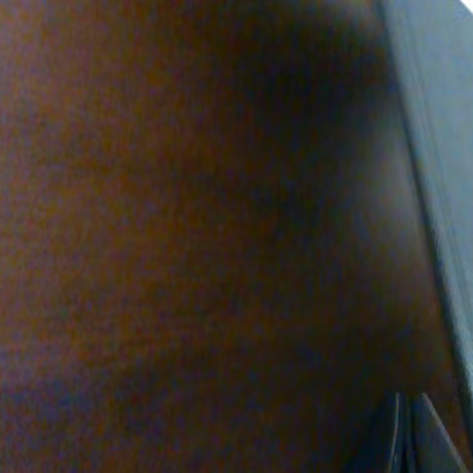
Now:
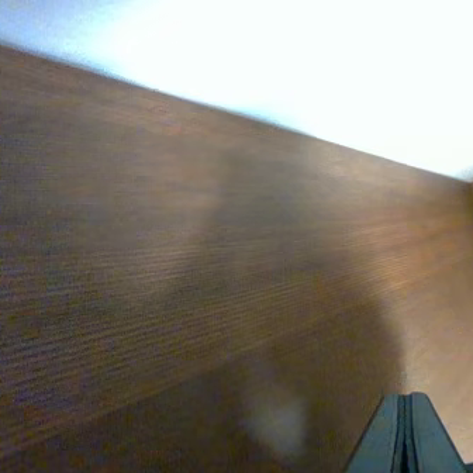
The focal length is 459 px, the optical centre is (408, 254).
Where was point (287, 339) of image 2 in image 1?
out of view
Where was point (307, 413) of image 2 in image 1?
out of view
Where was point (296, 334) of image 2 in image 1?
out of view
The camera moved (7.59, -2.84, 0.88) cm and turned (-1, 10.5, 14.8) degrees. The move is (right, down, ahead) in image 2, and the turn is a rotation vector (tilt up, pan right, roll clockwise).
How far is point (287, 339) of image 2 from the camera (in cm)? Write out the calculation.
Match in image 1: out of view, so can't triangulate
Estimated depth ≈ 26.7 cm
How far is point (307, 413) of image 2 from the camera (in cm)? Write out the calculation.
Match in image 1: out of view, so can't triangulate
Estimated depth ≈ 26.1 cm
